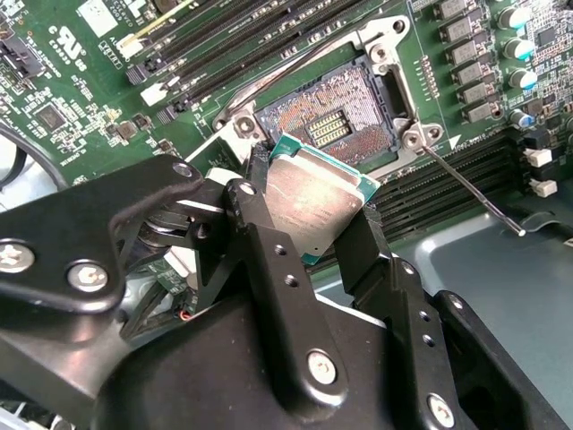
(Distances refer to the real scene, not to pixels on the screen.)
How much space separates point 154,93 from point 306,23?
73 millimetres

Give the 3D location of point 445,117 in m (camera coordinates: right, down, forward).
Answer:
(0.081, -0.048, 0.179)

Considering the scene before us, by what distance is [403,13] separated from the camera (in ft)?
0.505

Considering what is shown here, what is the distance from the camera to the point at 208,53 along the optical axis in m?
0.158

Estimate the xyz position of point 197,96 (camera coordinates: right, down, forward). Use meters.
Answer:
(-0.042, -0.055, 0.167)

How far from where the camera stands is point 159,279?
234mm

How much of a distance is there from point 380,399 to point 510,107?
0.552 feet

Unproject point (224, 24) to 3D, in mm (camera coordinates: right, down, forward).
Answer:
(-26, -82, 152)

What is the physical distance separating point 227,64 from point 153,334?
0.218m

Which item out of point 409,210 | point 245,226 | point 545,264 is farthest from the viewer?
point 409,210

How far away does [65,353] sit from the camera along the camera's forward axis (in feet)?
0.195

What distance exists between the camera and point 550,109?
0.176 m

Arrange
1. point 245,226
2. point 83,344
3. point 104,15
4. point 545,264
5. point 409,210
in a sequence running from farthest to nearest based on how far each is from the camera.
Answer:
1. point 409,210
2. point 545,264
3. point 104,15
4. point 245,226
5. point 83,344

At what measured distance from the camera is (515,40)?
0.158 metres

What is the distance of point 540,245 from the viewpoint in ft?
0.600

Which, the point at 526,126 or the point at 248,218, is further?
the point at 526,126

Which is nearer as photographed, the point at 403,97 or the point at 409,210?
the point at 403,97

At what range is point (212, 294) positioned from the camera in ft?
0.330

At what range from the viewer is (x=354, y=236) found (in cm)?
14.2

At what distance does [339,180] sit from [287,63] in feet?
0.210

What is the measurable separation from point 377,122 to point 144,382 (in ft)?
0.517

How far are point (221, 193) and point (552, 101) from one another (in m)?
0.172

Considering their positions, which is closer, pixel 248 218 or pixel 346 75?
pixel 248 218
